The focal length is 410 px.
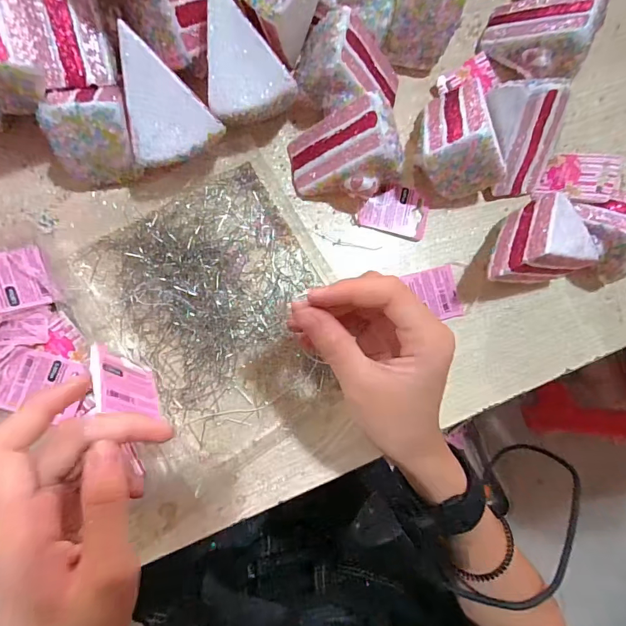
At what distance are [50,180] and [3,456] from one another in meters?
0.23

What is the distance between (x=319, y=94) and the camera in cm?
32.6

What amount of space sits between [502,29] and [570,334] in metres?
0.28

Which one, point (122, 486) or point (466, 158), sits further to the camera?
point (466, 158)

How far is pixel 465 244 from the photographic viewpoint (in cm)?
36.0

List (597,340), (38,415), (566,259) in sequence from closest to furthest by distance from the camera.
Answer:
(38,415)
(566,259)
(597,340)

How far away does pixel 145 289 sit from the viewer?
12.44 inches

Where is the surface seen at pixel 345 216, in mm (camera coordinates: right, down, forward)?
(28, -82, 350)

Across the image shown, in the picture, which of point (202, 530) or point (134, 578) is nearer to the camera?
point (134, 578)

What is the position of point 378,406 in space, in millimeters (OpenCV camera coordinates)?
(37, 52, 230)

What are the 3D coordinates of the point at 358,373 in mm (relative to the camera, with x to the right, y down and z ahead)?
(25, 33, 223)

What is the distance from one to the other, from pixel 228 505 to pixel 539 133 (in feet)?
1.26

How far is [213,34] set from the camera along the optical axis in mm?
284

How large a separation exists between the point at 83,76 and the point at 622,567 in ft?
5.37

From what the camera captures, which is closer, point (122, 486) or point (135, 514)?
point (122, 486)

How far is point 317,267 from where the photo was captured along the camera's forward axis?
0.34 meters

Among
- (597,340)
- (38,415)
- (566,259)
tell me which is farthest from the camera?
(597,340)

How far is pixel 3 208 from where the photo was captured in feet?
1.03

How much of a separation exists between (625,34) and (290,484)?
52.6cm

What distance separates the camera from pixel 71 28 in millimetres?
277

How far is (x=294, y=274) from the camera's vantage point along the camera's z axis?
13.28 inches

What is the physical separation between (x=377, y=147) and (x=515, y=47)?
186 mm

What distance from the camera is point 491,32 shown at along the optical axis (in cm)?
37.1
